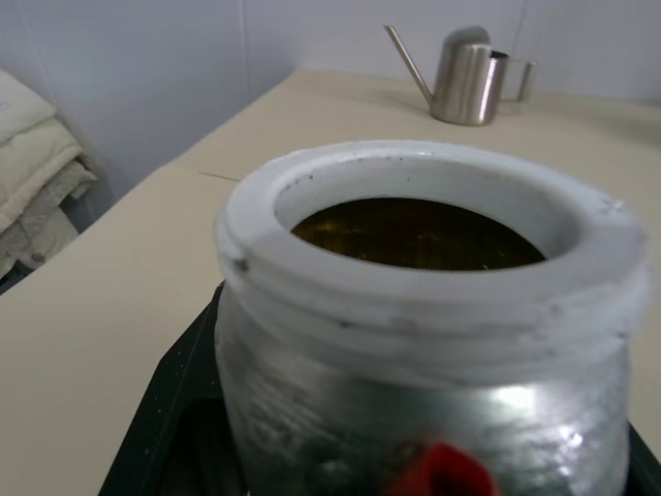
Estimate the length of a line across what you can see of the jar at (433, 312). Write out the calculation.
Actual size ≈ 4.8 cm
Opposite edges: (433, 143), (433, 438)
Apparent size = 438 − 143 = 295 px
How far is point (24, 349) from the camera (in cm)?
17.8
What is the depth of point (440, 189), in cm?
7.3
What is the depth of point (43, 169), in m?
0.72
